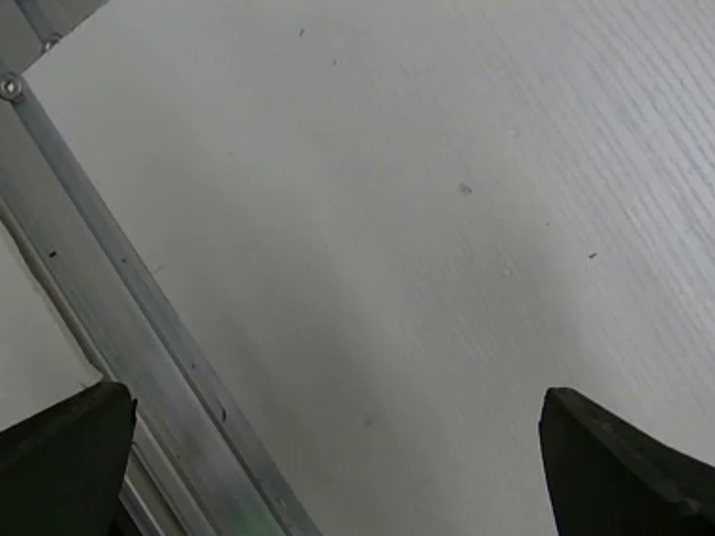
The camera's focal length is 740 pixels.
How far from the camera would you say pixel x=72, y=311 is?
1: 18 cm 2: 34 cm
2
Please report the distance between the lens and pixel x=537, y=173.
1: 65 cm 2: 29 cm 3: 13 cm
2
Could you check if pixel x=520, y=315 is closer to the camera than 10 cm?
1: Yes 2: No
2
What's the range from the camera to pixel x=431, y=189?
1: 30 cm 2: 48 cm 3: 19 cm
1
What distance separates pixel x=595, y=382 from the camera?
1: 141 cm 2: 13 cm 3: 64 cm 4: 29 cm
4
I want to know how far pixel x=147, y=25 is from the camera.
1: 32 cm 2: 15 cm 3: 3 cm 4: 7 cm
1
